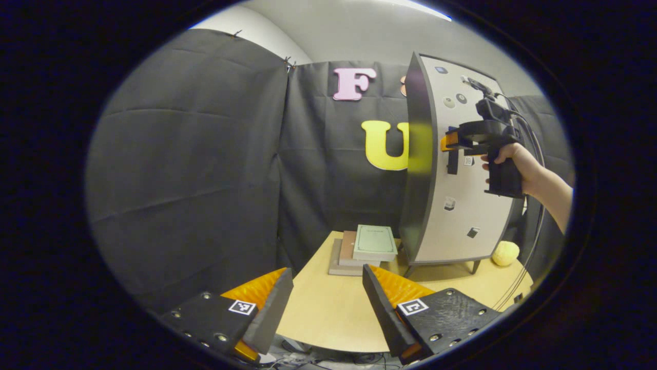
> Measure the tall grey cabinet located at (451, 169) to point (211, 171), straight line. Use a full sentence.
The vector from the tall grey cabinet located at (451, 169) to point (211, 171) has a length of 924 mm.
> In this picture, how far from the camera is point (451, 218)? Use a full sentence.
The distance from the camera to point (451, 218) is 398 mm.
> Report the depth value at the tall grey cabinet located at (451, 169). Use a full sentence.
The tall grey cabinet located at (451, 169) lies at roughly 346 mm from the camera.
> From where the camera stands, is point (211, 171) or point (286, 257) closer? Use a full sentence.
When point (211, 171) and point (286, 257) are compared by distance to the camera, the closer is point (211, 171).
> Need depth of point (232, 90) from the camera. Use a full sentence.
Looking through the camera, point (232, 90) is about 630 mm away.
